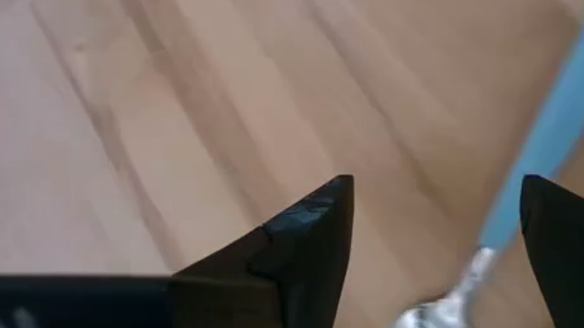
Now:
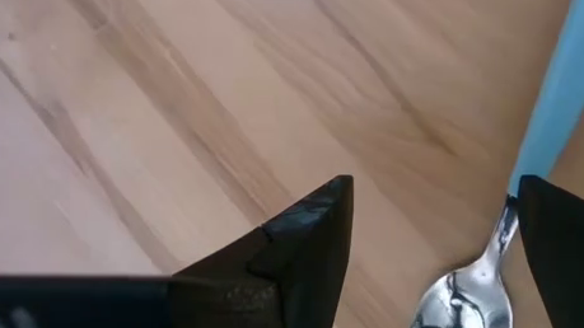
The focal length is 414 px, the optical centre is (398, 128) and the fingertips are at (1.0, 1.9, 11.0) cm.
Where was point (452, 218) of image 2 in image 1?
[430, 256]
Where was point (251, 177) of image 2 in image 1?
[265, 199]
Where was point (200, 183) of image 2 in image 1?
[219, 198]
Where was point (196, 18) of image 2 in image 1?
[240, 56]
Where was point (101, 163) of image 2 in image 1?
[135, 167]
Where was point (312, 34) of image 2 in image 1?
[335, 84]
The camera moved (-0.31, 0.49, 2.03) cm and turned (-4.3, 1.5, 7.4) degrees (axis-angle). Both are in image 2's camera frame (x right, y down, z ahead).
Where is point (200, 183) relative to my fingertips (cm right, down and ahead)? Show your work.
Match in image 1: (219, 198)
Lens distortion: small
Corrected for the turn = (219, 198) rotated by (4.3, -1.5, -7.4) degrees = (217, 190)
Disparity in x = 217 - 200 = 17 px
Pixels from centre = 217 - 398 = -181 px
Depth = (focal length * move right - pixels from centre * move ahead) / disparity = (414 * (-0.31) - (-181) * 2.03) / 17 = (-128.34 - (-367.43)) / 17 = 239.09 / 17 = 14.1 cm
Right of the camera = (x - centre x) * depth / focal length = (200 - 398) * 14.1 / 414 = -6.7 cm
Down from the camera = (y - centre y) * depth / focal length = (183 - 128) * 14.1 / 414 = 1.9 cm
Offset = (right, down, depth) - fingertips = (-6.7, 1.9, 14.1) - (1.0, 1.9, 11.0) = (-7.7, 0.0, 3.1) cm
Between the fingers? no
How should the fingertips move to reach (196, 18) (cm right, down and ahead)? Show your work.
Match in image 1: (240, 56)
Lens distortion: small
Corrected for the turn = (240, 56) rotated by (4.3, -1.5, -7.4) degrees = (215, 45)
Disparity in y = 45 - 18 = 27 px
Pixels from centre = 45 - 128 = -83 px
Depth = (focal length * move down - pixels from centre * move ahead) / disparity = (414 * 0.49 - (-83) * 2.03) / 27 = (202.86 - (-168.49)) / 27 = 371.35 / 27 = 13.8 cm
Right of the camera = (x - centre x) * depth / focal length = (196 - 398) * 13.8 / 414 = -6.7 cm
Down from the camera = (y - centre y) * depth / focal length = (18 - 128) * 13.8 / 414 = -3.7 cm
Offset = (right, down, depth) - fingertips = (-6.7, -3.7, 13.8) - (1.0, 1.9, 11.0) = (-7.7, -5.6, 2.8) cm
Between the fingers? no
